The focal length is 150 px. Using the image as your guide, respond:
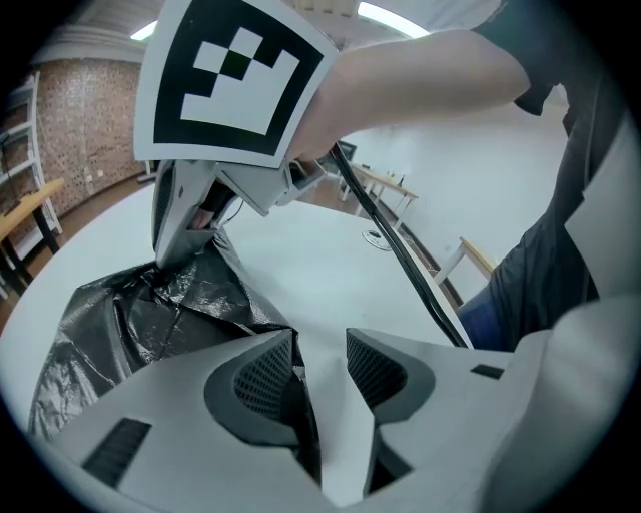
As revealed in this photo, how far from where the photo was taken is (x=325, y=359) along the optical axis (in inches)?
4.06

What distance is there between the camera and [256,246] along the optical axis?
0.577 ft

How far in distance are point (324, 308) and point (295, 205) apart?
213 millimetres

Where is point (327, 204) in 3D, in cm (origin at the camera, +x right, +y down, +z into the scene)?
(18.4, -93.9, 282.2)

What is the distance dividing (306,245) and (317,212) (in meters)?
0.11

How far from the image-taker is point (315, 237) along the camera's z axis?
223 mm

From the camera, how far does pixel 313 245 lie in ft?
0.68

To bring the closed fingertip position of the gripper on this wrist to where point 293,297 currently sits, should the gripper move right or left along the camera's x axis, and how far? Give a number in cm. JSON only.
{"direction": "left", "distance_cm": 3.0}

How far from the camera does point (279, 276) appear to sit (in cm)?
15.3

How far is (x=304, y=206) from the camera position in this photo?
0.962ft

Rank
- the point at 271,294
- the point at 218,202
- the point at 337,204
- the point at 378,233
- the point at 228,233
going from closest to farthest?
the point at 218,202, the point at 271,294, the point at 228,233, the point at 378,233, the point at 337,204

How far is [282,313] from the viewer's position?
0.12 meters

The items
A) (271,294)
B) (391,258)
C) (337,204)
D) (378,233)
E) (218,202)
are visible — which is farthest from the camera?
(337,204)

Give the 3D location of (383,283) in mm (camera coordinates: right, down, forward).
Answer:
(86, 39, 188)

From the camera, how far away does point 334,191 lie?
3663mm

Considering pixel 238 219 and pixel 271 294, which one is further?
pixel 238 219

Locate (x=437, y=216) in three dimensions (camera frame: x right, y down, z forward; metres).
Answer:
(2.155, -0.665, 2.272)

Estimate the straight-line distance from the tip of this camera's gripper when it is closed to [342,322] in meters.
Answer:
0.03

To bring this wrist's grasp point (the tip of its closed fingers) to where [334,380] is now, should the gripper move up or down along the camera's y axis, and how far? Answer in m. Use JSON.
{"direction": "down", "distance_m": 0.040}

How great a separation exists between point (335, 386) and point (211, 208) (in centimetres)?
16.8

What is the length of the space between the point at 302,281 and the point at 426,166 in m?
3.72

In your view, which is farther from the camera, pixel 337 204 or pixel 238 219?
pixel 337 204

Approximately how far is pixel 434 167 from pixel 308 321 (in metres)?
3.59

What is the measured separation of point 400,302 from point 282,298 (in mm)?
141

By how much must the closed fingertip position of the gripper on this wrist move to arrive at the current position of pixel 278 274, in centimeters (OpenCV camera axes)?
(-4.8, -3.2, 4.5)

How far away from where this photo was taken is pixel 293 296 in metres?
0.14
